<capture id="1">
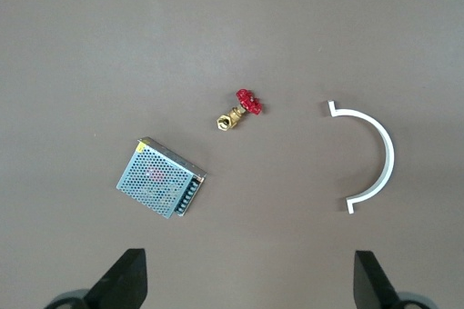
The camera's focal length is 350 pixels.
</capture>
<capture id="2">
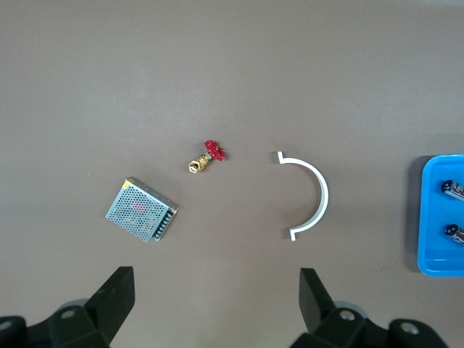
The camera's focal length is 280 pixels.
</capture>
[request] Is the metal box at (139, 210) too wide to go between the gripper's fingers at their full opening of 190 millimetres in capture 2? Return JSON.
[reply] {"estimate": false}
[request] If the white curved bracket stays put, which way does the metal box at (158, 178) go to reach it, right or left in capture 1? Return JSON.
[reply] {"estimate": "right"}
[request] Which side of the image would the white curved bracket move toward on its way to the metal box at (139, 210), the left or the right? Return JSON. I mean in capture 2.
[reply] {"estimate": "left"}
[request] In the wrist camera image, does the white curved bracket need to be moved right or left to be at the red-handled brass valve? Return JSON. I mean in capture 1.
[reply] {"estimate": "left"}
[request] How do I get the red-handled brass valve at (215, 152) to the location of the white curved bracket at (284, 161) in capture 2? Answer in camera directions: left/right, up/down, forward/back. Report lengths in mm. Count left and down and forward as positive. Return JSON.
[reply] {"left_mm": -145, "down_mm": 17, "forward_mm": 17}
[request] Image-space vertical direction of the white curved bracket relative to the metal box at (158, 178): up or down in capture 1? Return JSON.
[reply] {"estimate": "up"}
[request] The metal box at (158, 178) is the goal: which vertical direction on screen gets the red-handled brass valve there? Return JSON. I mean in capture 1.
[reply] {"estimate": "down"}
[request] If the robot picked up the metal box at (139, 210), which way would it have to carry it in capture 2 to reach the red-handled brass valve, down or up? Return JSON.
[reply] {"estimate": "up"}
